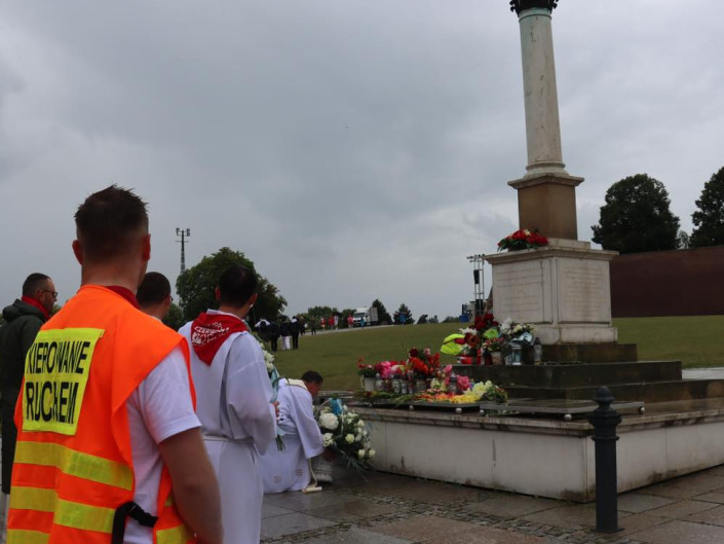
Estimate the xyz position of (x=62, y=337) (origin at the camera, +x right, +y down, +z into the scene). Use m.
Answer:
(-0.86, 0.19, 2.27)

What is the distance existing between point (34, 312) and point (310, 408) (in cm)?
363

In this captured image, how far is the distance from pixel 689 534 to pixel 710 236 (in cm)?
7495

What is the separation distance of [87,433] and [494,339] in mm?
9641

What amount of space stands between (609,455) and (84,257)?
5.15 m

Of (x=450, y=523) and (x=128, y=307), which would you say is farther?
(x=450, y=523)

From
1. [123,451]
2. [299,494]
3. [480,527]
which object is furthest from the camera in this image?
[299,494]

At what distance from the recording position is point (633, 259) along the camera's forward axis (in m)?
62.1

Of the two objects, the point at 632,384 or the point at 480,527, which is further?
the point at 632,384

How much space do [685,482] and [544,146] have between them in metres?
6.09

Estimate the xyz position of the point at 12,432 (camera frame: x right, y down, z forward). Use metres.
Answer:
(-2.51, 1.15, 5.70)

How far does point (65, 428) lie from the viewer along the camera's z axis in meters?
2.18

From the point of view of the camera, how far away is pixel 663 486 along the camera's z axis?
801 centimetres

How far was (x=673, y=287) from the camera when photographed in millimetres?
59237

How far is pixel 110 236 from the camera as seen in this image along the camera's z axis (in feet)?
7.72

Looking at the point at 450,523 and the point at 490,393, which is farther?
the point at 490,393

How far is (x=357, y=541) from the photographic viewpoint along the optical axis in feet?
20.7

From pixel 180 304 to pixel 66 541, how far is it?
72.1 m

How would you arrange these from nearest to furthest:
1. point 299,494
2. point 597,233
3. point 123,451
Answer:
point 123,451, point 299,494, point 597,233

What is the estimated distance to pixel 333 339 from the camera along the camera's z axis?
4507 centimetres

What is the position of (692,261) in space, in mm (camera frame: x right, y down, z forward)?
(23449, -737, 58252)

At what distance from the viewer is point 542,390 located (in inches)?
394

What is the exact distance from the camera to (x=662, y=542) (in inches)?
239
